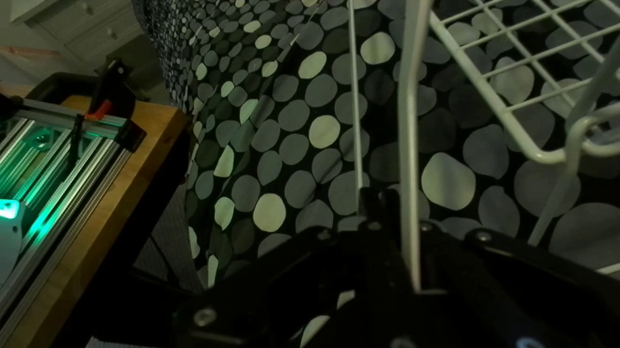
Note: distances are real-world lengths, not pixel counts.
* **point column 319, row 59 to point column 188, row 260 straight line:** 0.989 m
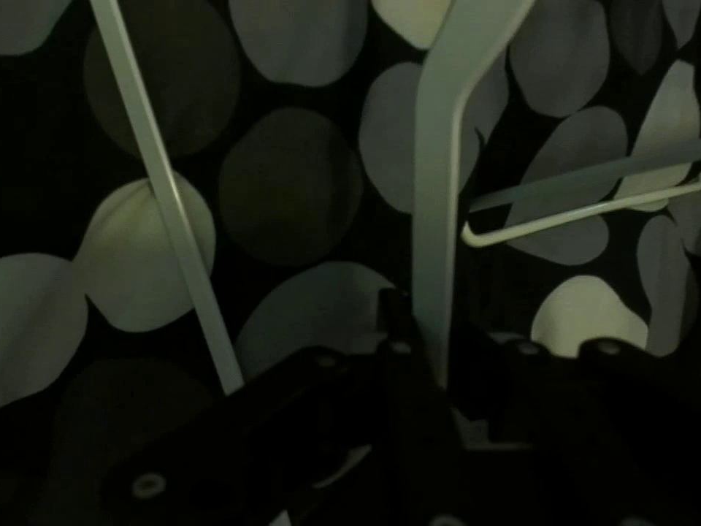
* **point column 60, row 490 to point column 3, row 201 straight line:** 0.099 m
